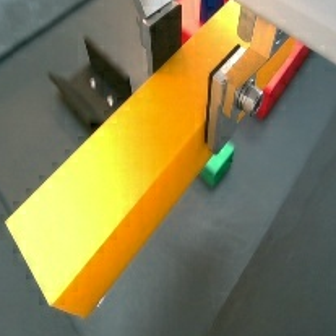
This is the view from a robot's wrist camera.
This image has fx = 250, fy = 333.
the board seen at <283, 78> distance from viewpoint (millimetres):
399
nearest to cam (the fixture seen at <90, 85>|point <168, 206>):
point <168, 206>
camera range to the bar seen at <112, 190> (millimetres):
127
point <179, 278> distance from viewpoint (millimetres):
324
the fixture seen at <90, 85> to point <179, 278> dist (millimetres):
305
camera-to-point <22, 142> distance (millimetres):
429
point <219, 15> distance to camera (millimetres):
177
